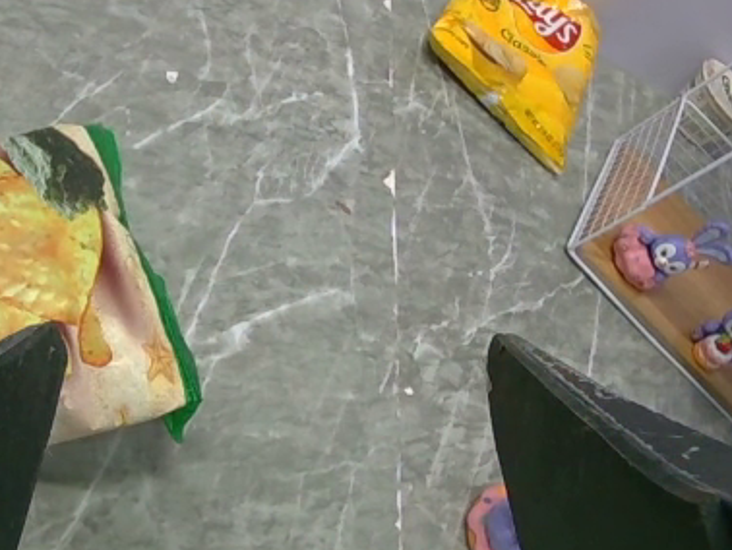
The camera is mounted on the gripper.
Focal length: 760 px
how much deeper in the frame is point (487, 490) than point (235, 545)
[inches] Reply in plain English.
Point (487, 490) is 3.6 inches farther back.
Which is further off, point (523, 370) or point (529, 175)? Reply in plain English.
Point (529, 175), it's more distant.
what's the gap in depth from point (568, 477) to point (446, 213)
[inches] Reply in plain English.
About 19.0 inches further away.
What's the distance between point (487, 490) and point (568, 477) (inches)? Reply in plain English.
It's about 15.3 inches.
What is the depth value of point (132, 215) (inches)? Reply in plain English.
Point (132, 215) sits about 17.0 inches away.
